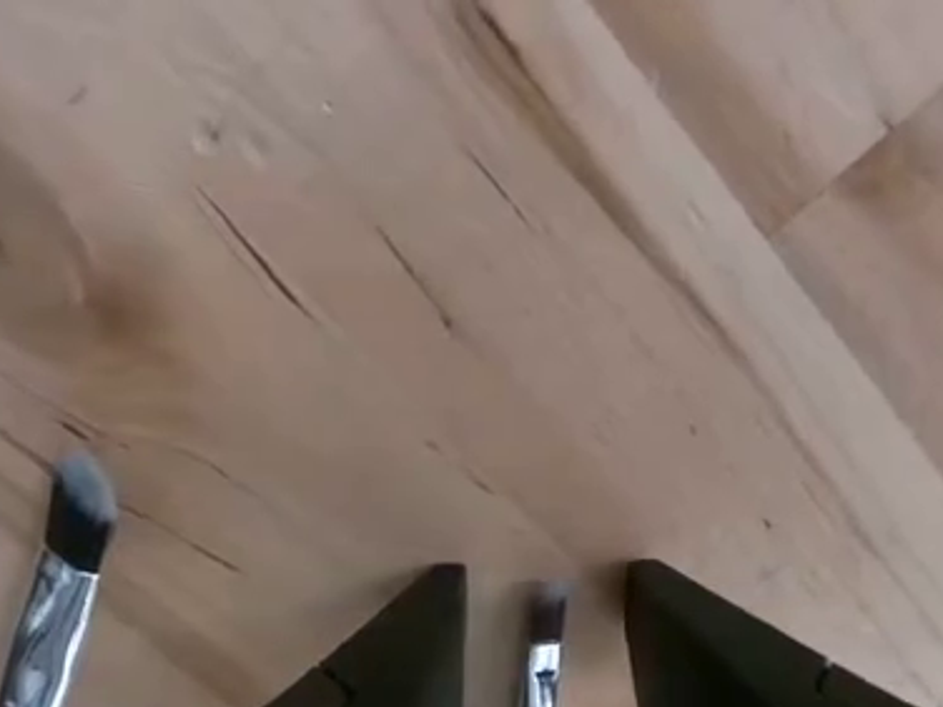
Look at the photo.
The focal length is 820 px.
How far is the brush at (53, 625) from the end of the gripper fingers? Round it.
roughly 6 cm
